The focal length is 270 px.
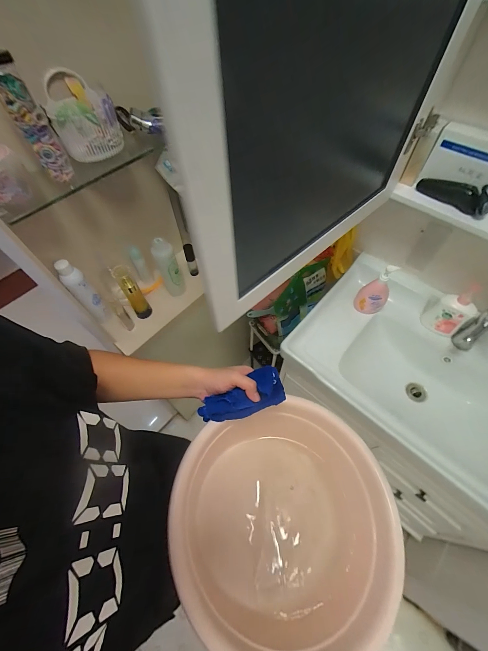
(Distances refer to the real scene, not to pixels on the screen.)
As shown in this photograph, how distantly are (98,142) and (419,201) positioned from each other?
2.378ft

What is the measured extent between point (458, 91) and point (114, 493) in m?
0.93

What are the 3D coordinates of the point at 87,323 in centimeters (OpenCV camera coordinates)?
(-40.0, -0.6, 69.4)

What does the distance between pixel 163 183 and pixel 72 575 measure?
789 mm

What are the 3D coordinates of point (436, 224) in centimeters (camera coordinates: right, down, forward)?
(51.6, -27.1, 73.3)

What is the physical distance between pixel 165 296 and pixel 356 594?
83.4 cm

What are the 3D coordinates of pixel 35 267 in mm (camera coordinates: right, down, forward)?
(-399, -110, 518)

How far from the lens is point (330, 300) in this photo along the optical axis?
90.8 cm

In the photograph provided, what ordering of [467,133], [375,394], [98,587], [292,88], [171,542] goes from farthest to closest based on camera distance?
[375,394], [467,133], [292,88], [171,542], [98,587]

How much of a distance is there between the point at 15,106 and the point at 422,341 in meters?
1.11

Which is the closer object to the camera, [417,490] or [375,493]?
[375,493]

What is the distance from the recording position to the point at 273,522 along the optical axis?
51.3 centimetres

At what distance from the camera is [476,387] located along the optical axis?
823 millimetres

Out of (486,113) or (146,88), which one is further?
(486,113)

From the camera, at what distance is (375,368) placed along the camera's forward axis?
0.98 metres

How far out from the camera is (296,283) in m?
0.98

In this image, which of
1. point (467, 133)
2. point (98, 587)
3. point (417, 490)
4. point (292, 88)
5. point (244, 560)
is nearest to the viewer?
point (98, 587)

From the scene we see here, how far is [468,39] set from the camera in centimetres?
48.6

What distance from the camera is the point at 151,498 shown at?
1.713ft

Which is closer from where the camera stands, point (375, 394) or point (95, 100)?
point (95, 100)

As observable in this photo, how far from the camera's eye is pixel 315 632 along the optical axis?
1.313ft

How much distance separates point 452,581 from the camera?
0.92 metres

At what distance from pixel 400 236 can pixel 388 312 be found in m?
0.24
